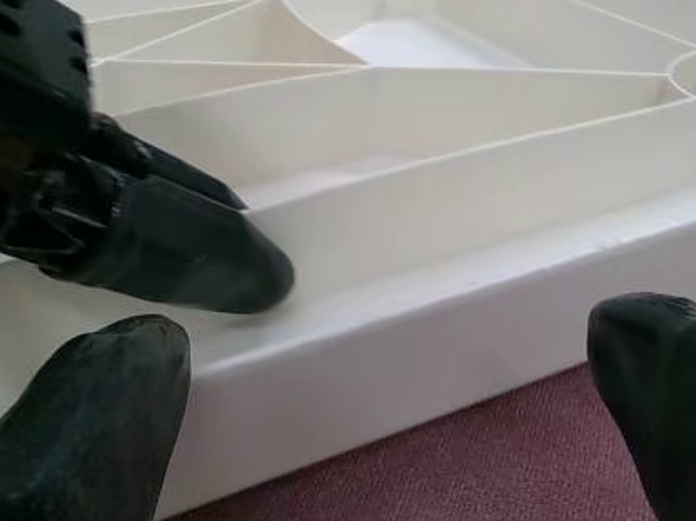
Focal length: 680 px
Query: how far away is point (508, 55) from the camera in this shot
[A] 24.6 inches
[B] 4.1 inches
[C] 13.5 inches
[D] 7.4 inches
Result: C
Query: Which one's further back, point (478, 10) or point (528, 443)?
[A] point (478, 10)
[B] point (528, 443)
Result: A
Query: How distant is point (478, 10) from point (461, 418)?
[A] 15.6 inches
[B] 10.7 inches
Result: B
Query: Kindly provide the distance between point (184, 299) and point (508, 55).
[A] 21.8 inches
[B] 10.1 inches
Result: B
Query: camera distance: point (107, 139) less than point (461, 418)?
[A] Yes
[B] No
Result: A
Query: Report the depth value at point (184, 299).
[A] 3.2 inches
[B] 5.7 inches
[C] 10.2 inches
[D] 1.7 inches
Result: B
Query: I'd like the distance from the camera to point (660, 465).
[A] 25.2 inches
[B] 3.3 inches
[C] 6.5 inches
[D] 12.7 inches
Result: B
